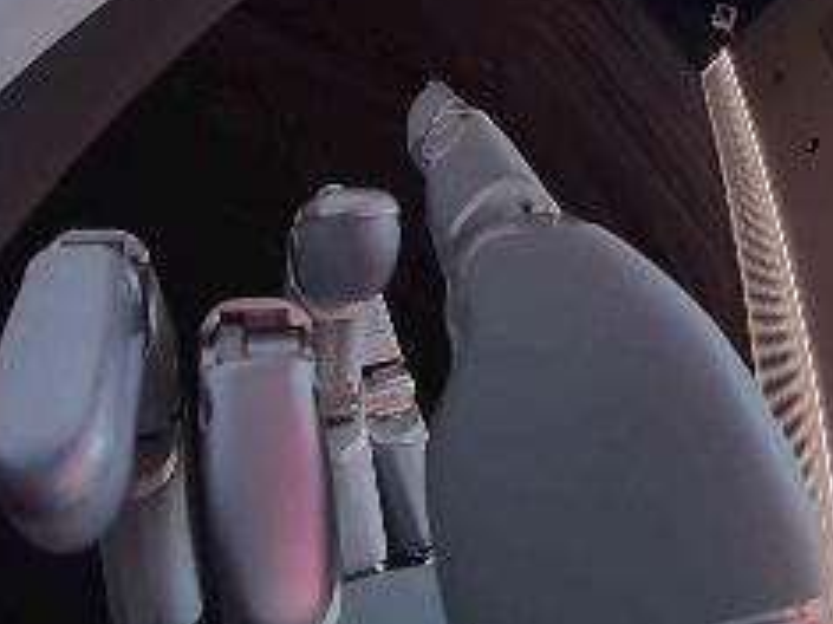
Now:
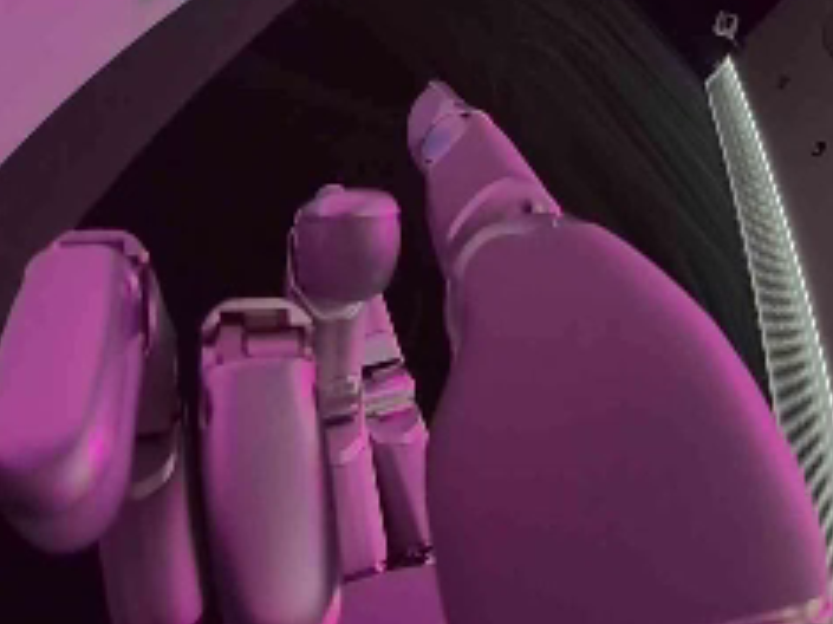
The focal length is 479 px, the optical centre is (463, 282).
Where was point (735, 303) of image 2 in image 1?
[725, 299]
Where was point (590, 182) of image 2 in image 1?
[583, 169]
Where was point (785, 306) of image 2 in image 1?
[774, 305]
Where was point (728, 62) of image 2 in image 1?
[724, 54]
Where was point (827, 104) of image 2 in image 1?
[822, 102]
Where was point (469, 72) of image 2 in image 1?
[462, 49]
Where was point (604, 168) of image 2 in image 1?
[595, 152]
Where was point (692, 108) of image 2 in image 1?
[688, 99]
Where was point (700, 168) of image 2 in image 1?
[692, 158]
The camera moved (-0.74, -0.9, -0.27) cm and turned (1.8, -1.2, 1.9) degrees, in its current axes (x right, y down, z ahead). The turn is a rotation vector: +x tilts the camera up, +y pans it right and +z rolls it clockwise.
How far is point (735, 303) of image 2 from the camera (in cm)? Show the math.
Match in image 1: (725, 299)
Lens distortion: too large to triangulate
Estimated depth: about 174.7 cm
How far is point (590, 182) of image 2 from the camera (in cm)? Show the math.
Match in image 1: (583, 169)
Lens distortion: too large to triangulate
Estimated depth: about 137.5 cm
